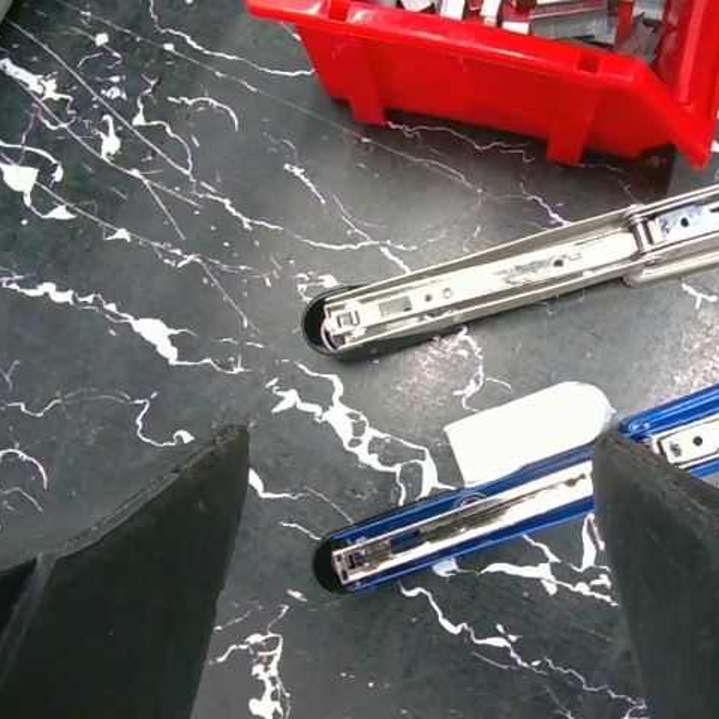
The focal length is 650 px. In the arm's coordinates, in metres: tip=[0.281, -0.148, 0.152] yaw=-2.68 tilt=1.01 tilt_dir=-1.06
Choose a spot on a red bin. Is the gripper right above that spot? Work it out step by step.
Red bin: pixel (423, 63)
Going straight down, the gripper lands at: (446, 447)
Offset right in the image ≈ -0.005 m
Offset up in the image ≈ 0.144 m
Image right, in the arm's axes = (cos(yaw), sin(yaw)) = (cos(-2.68), sin(-2.68)) = (-0.895, -0.445)
Image up, in the arm's axes = (-sin(yaw), cos(yaw)) = (0.445, -0.895)
Move = offset right × image right + offset up × image up = -0.005 × (-0.895, -0.445) + 0.144 × (0.445, -0.895) = (0.069, -0.127) m
Goal = tip + move = (0.281, -0.148) + (0.069, -0.127) = (0.350, -0.275) m
Length of the move = √(0.069² + (-0.127)²) = 0.145 m
Lined up (within 0.02 m)? 0.145 ≥ 0.02, so no
